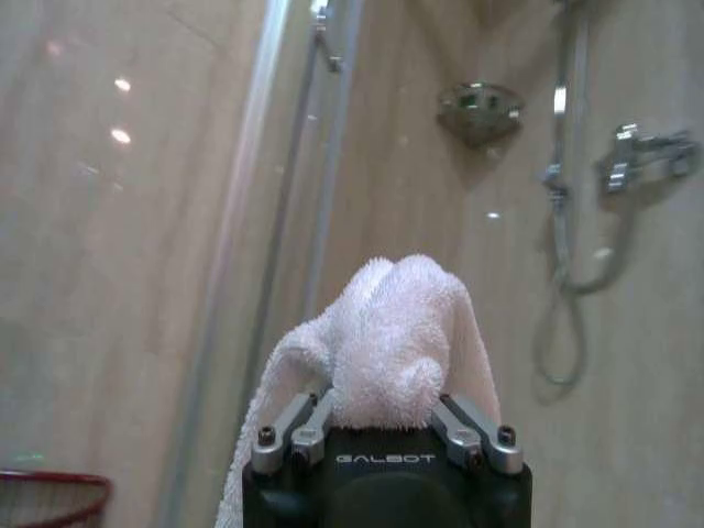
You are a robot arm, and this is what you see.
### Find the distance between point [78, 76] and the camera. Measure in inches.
25.9 inches

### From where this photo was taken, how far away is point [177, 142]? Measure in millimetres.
741 millimetres

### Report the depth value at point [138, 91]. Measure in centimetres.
70.3 centimetres

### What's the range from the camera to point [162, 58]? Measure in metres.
0.727 metres

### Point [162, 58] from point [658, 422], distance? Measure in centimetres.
110.2 centimetres

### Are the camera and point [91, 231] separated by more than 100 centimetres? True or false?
false

